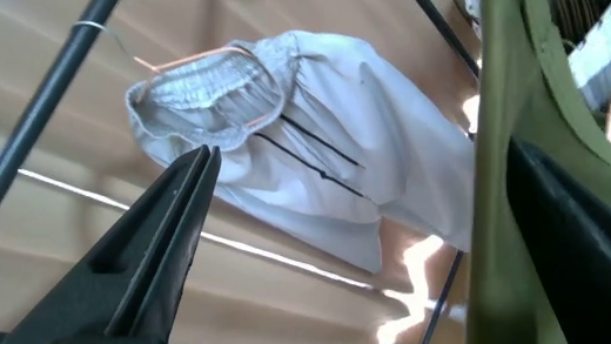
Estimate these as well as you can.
the depth at the point at (x=54, y=9)? roughly 474 millimetres
Tell me the distance from the camera to the point at (x=41, y=202). roughly 518 millimetres
What's the depth to the point at (x=225, y=115)? roughly 512 millimetres
what is distance of the point at (x=169, y=95) to the camera roughly 506 millimetres
Of the point at (x=311, y=101) and the point at (x=60, y=217), is the latter farther from the camera? Write 1 for yes and 0 for no. 1
Determine the distance from the point at (x=311, y=101) to the point at (x=60, y=217). roughly 379 millimetres
need distance the point at (x=54, y=9) to the point at (x=255, y=83) roughly 257 millimetres
Is the point at (x=255, y=83) less than 700 millimetres from the camera? Write 1 for yes and 0 for no. 1
